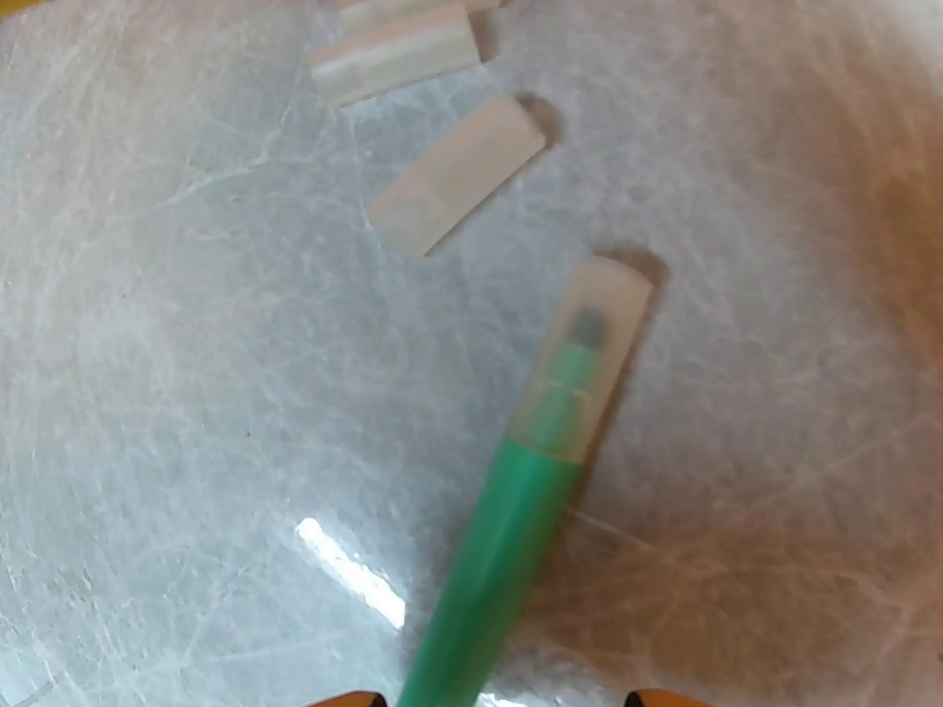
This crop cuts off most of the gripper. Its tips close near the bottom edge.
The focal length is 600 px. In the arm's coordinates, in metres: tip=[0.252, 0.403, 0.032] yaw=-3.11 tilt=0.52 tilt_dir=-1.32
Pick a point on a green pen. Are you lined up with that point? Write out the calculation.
Green pen: pixel (485, 558)
Spot straight below the gripper: (517, 645)
Error right in the picture ~ -0.005 m
Error up in the picture ~ 0.021 m
Picture right, in the arm's axes = (cos(yaw), sin(yaw)) = (cos(-3.11), sin(-3.11)) = (-1.000, -0.032)
Picture up, in the arm's axes = (-sin(yaw), cos(yaw)) = (0.032, -1.000)
Move = error right * picture right + error up * picture up = -0.005 * (-1.000, -0.032) + 0.021 * (0.032, -1.000) = (0.006, -0.021) m
Goal = tip + move = (0.252, 0.403) + (0.006, -0.021) = (0.258, 0.382) m
Length of the move = sqrt(0.006**2 + (-0.021)**2) = 0.022 m
Lined up (within 0.02 m)? 0.022 >= 0.02, so no
